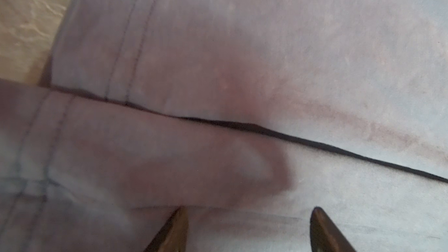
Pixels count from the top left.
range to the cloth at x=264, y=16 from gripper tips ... 9 centimetres
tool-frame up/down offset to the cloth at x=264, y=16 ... 7 centimetres up
